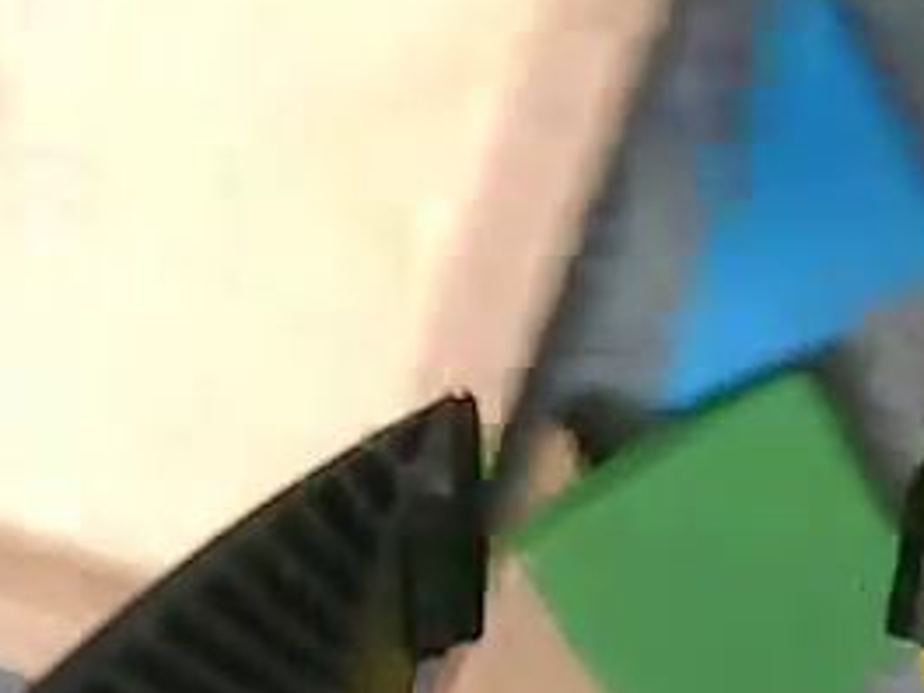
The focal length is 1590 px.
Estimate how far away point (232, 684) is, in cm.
9.3
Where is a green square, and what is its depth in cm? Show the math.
Pixel: (719, 565)
Edges: (587, 663), (879, 503)
Size in the image = sqrt((879 - 587)**2 + (663 - 503)**2) = 333 px
Real size ~ 3.5 cm
Distance from the camera = focal length * real size / size in the image = 1590 * 3.5 / 333 = 16.7 cm
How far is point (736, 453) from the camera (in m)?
0.163
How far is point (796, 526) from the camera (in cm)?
16.7
